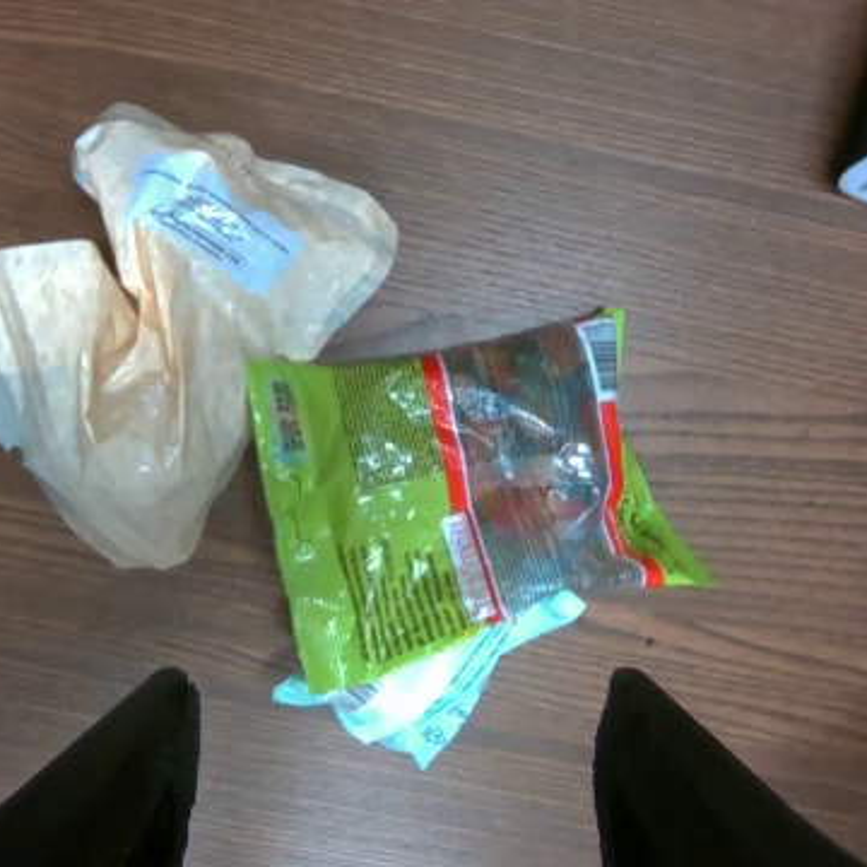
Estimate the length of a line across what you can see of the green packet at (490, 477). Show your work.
Real size: about 16.0 cm
Opposite edges: (274, 531), (625, 444)
Size in the image = sqrt((625 - 274)^2 + (531 - 444)^2) = 362 px
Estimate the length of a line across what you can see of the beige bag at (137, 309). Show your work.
Real size: about 16.0 cm
Opposite edges: (27, 467), (249, 151)
Size in the image = sqrt((249 - 27)^2 + (467 - 151)^2) = 386 px
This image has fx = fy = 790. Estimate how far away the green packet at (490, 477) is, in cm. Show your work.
Depth = focal length * real size / size in the image = 790 * 16.0 / 362 = 34.9 cm
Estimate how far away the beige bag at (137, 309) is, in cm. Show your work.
Depth = focal length * real size / size in the image = 790 * 16.0 / 386 = 32.7 cm
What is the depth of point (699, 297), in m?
0.38
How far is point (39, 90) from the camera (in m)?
0.35
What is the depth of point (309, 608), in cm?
32.8
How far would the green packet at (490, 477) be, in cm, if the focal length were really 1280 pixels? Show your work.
Depth = focal length * real size / size in the image = 1280 * 16.0 / 362 = 56.6 cm
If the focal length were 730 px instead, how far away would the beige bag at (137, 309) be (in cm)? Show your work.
Depth = focal length * real size / size in the image = 730 * 16.0 / 386 = 30.3 cm
